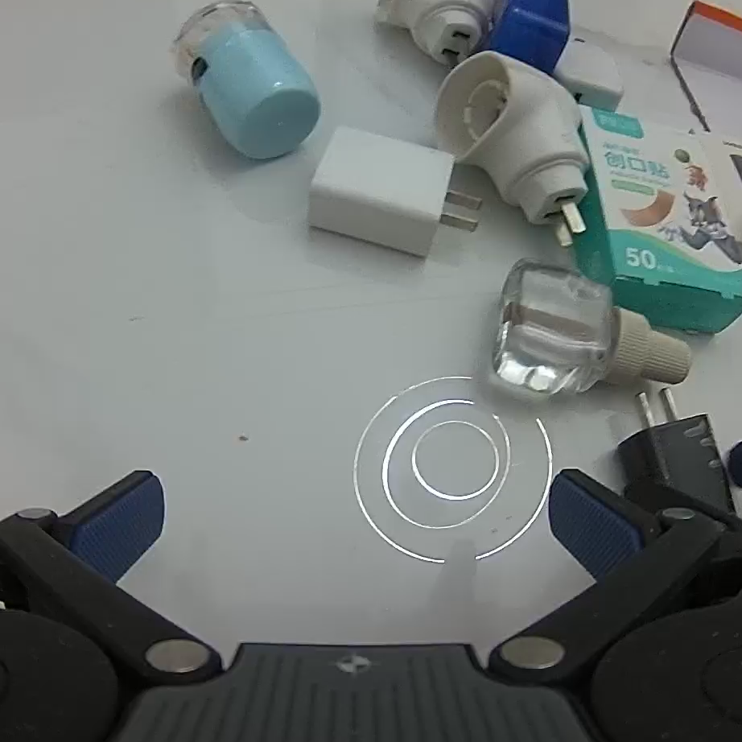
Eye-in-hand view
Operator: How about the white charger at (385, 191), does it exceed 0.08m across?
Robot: Nope.
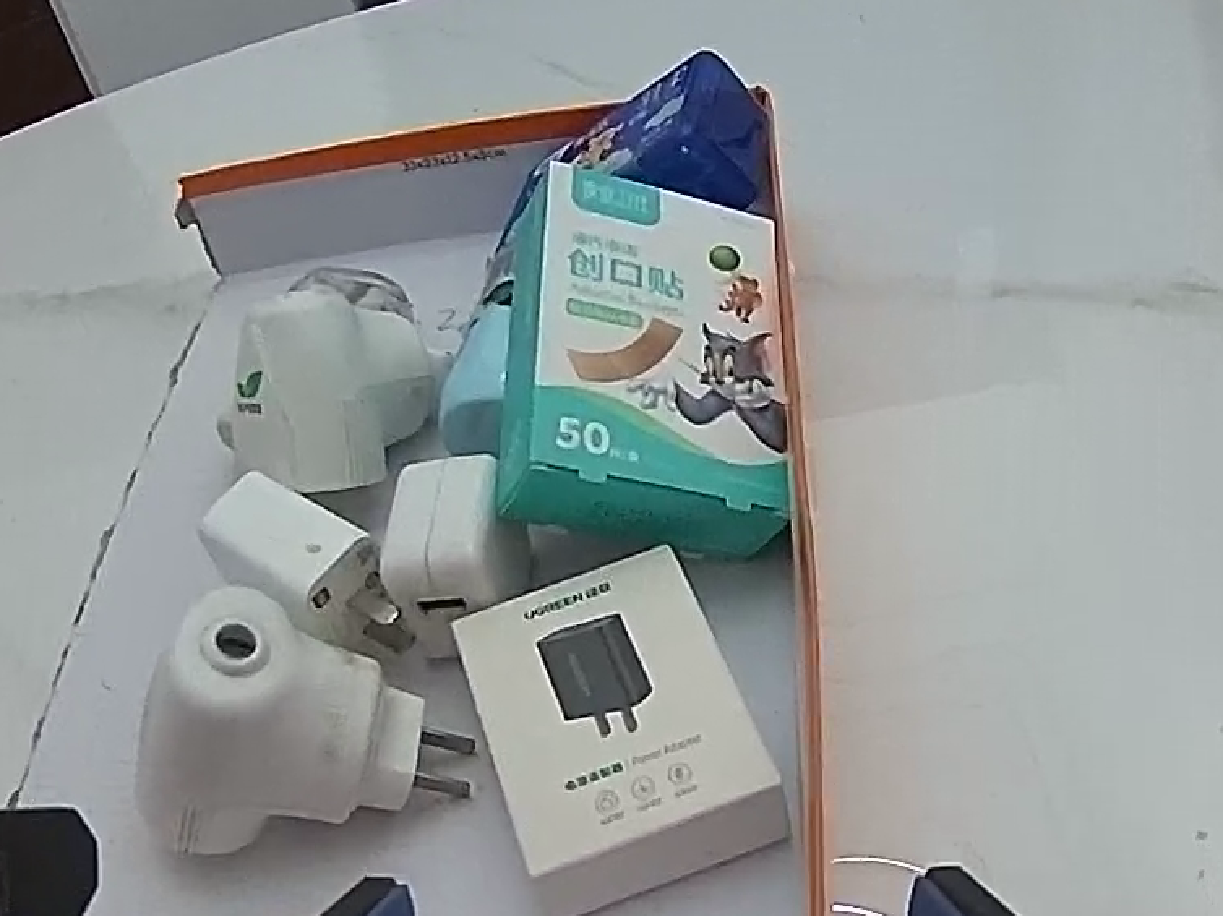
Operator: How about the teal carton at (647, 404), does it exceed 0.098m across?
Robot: Nope.
